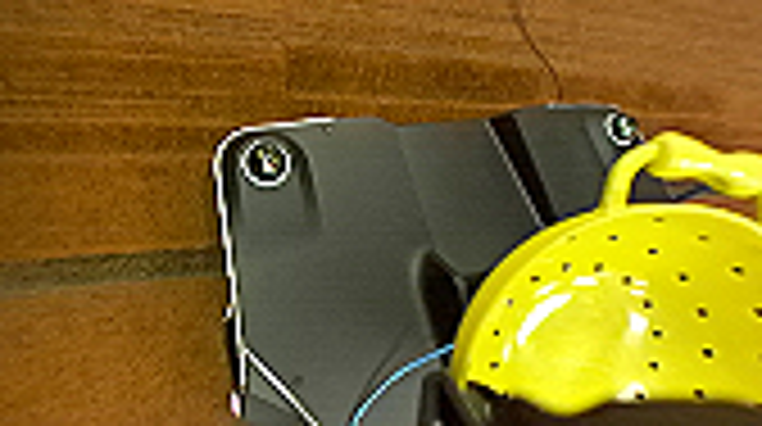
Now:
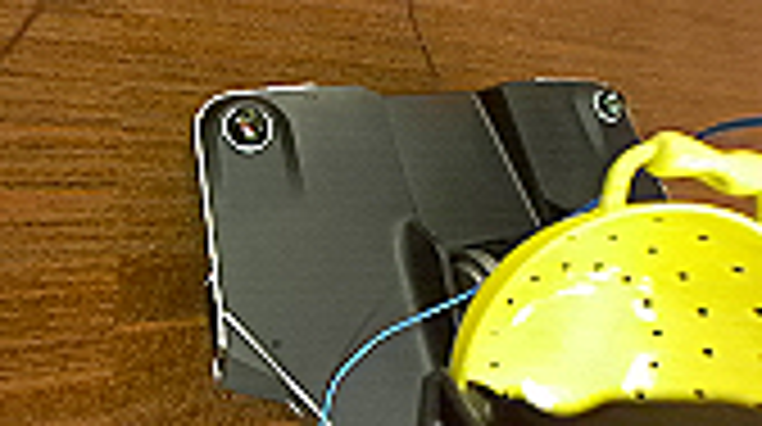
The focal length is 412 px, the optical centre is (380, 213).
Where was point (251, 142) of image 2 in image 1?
[269, 177]
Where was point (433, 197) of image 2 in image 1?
[448, 225]
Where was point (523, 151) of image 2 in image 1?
[537, 177]
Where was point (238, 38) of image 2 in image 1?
[252, 70]
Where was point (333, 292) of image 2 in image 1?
[352, 325]
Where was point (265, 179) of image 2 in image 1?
[283, 212]
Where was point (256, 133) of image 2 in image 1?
[274, 168]
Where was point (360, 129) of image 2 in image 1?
[375, 159]
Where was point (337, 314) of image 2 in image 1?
[357, 348]
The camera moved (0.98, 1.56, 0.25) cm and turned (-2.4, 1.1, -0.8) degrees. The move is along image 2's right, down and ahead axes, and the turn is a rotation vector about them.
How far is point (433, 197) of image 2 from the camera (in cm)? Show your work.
Same point in image 1: (448, 225)
Lens distortion: small
With the camera's turn undone = (448, 225) rotated by (2.4, -1.1, 0.8) degrees = (440, 209)
Parallax in y = 209 - 197 = 12 px
Pixels from centre = 209 - 213 = -4 px
Depth = (focal length * move down - pixels from centre * move ahead) / parallax = (412 * 1.56 - (-4) * 0.25) / 12 = (642.72 - (-1)) / 12 = 643.72 / 12 = 53.6 cm
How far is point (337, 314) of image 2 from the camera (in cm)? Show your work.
Same point in image 1: (357, 348)
Lens distortion: small
With the camera's turn undone = (357, 348) rotated by (2.4, -1.1, 0.8) degrees = (348, 329)
Parallax in y = 329 - 314 = 15 px
Pixels from centre = 329 - 213 = 116 px
Depth = (focal length * move down - pixels from centre * move ahead) / parallax = (412 * 1.56 - 116 * 0.25) / 15 = (642.72 - 29) / 15 = 613.72 / 15 = 40.9 cm
